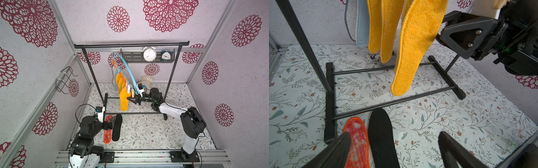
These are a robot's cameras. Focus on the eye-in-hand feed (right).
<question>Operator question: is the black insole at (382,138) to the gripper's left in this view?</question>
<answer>Yes.</answer>
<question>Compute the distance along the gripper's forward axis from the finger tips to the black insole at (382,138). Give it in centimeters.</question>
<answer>12.3</answer>
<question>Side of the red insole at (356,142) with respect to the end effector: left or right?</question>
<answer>left</answer>
